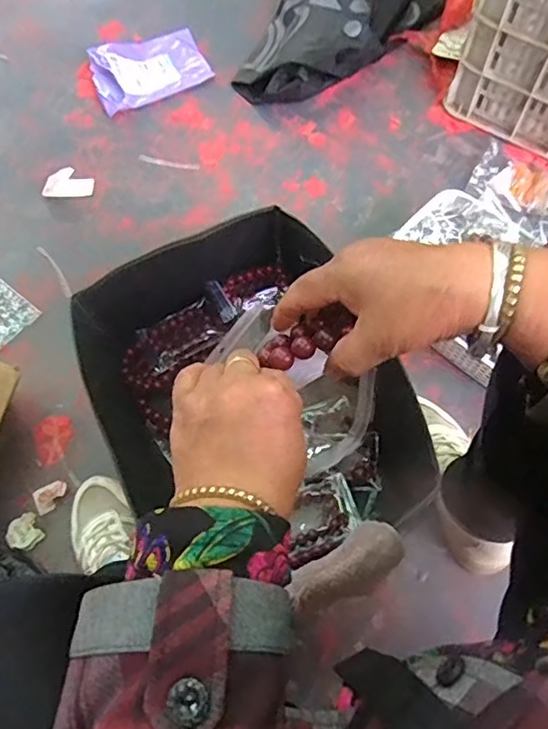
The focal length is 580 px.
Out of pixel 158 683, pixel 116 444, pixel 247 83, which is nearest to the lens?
pixel 158 683

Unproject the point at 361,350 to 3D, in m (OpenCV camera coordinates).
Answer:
(0.048, -0.008, 0.319)

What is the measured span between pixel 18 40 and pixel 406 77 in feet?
2.521

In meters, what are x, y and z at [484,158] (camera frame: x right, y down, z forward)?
(0.358, -0.351, 0.985)

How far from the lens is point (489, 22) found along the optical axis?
865mm

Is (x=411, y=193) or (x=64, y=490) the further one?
(x=411, y=193)

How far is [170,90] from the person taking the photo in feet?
3.519

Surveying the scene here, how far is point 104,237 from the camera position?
0.956m

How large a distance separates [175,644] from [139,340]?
0.612 m

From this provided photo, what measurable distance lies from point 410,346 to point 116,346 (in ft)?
1.893

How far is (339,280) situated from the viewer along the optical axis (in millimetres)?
319

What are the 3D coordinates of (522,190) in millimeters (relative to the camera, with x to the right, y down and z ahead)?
(408, -286, 949)

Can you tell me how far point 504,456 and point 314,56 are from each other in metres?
0.772

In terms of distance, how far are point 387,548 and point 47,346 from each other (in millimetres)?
586

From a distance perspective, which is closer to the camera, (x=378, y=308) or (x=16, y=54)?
(x=378, y=308)

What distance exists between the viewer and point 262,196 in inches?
38.13

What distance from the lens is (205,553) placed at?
27.0 centimetres

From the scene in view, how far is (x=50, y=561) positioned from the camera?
0.746 m

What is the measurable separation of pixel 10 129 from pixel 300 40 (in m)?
0.542

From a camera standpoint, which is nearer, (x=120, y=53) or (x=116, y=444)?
(x=116, y=444)

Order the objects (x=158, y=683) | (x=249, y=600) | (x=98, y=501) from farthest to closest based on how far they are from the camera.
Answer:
1. (x=98, y=501)
2. (x=249, y=600)
3. (x=158, y=683)

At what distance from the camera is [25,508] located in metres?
0.780

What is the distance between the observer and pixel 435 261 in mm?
295
